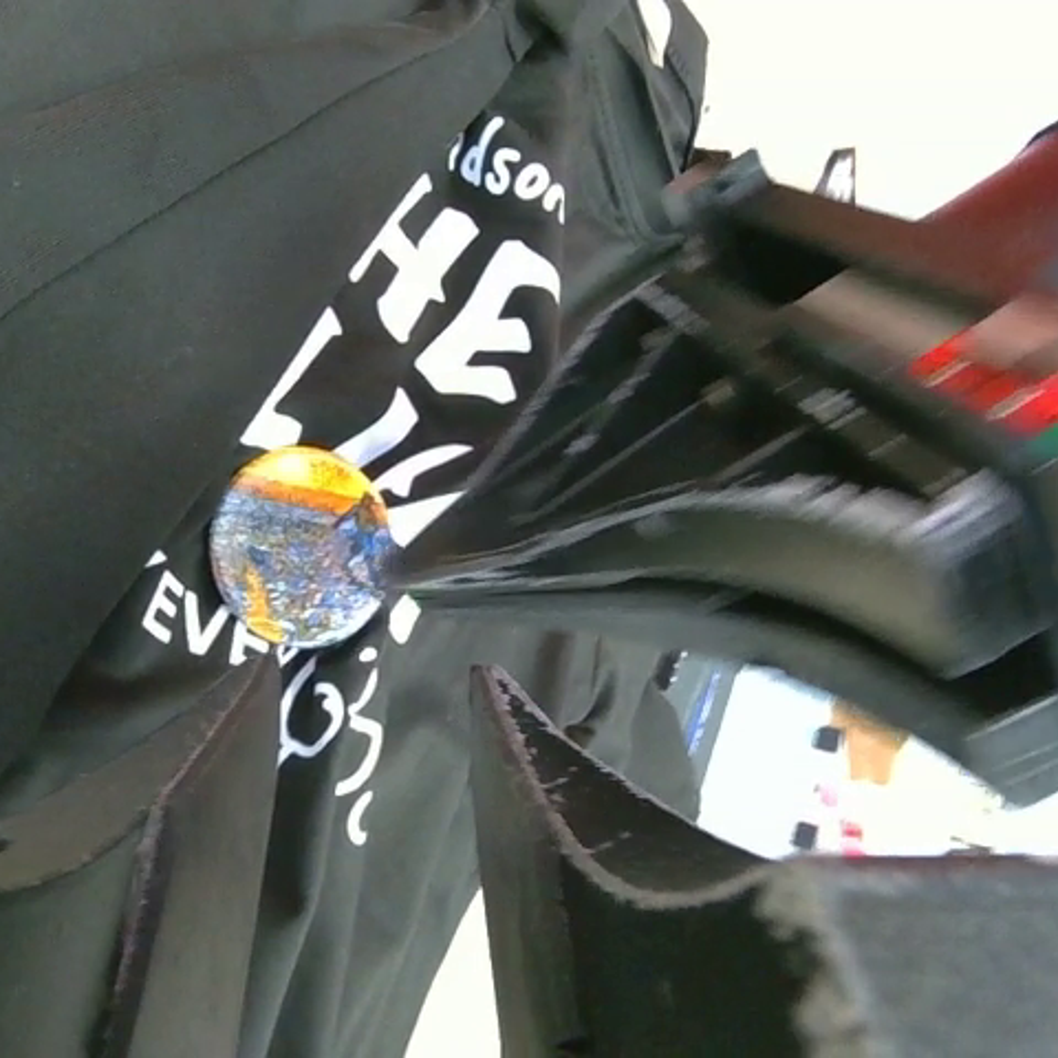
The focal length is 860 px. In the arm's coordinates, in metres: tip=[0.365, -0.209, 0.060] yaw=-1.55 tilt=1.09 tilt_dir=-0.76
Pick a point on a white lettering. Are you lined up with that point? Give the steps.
White lettering: at (477, 331)
Where the gripper would land if lowered straight down: (195, 633)
Gap right in the picture ≈ 0.093 m
Gap up in the picture ≈ 0.066 m
Picture right, in the arm's axes = (cos(yaw), sin(yaw)) = (cos(-1.55), sin(-1.55)) = (0.021, -1.000)
Picture up, in the arm's axes = (-sin(yaw), cos(yaw)) = (1.000, 0.021)
Move = gap right * picture right + gap up * picture up = 0.093 * (0.021, -1.000) + 0.066 * (1.000, 0.021) = (0.068, -0.092) m
Goal = tip + move = (0.365, -0.209) + (0.068, -0.092) = (0.433, -0.301) m
Distance to move = sqrt(0.068^2 + (-0.092)^2) = 0.114 m
Lined up (within 0.02 m)? 0.114 >= 0.02, so no
